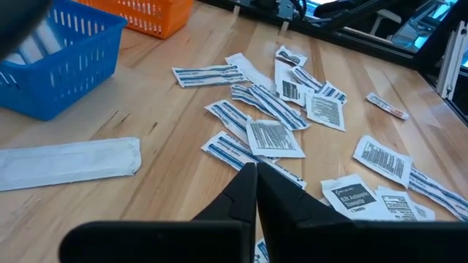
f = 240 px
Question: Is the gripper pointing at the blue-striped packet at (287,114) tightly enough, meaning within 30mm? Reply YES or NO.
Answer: NO.

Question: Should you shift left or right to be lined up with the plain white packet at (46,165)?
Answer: Easy: left.

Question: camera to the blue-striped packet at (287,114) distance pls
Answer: The camera is 271mm from the blue-striped packet at (287,114).

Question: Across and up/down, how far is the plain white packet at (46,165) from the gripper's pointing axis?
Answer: To line the gripper up with the plain white packet at (46,165) in its own frame, it should move 140mm left and 20mm down.

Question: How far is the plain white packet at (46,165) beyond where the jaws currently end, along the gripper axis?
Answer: About 47mm along the axis.

